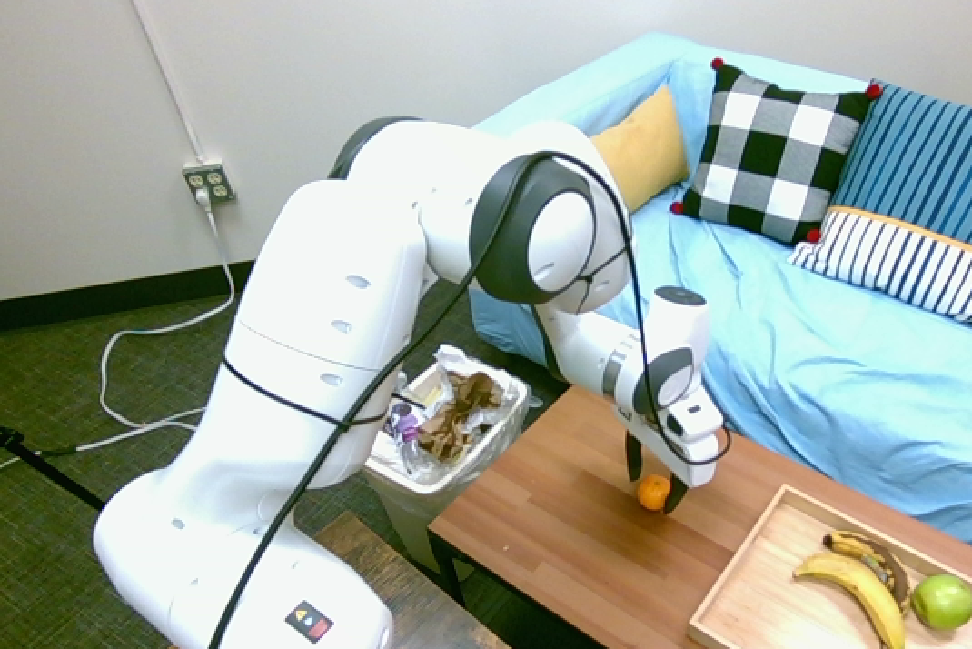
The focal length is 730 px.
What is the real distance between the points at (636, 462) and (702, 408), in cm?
19.5
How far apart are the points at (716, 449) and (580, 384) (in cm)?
21.8
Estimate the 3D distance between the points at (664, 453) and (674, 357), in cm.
20.8
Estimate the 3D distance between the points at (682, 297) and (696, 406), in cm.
15.5
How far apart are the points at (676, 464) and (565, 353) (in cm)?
24.6
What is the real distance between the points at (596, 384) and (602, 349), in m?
0.043
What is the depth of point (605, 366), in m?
0.890
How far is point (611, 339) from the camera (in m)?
0.899
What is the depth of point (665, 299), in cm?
91.1
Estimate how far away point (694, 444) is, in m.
0.979
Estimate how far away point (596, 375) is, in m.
0.899
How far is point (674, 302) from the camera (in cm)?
90.6
